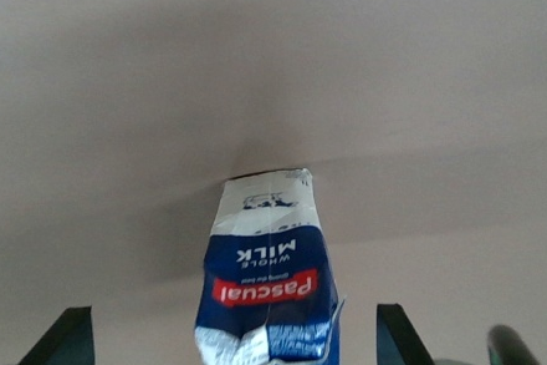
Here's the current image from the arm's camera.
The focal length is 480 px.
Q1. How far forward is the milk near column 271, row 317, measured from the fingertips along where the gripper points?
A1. ~59 millimetres

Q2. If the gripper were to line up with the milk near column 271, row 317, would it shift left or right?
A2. right

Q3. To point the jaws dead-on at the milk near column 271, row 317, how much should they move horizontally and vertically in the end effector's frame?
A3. 14 millimetres to the right / 31 millimetres down

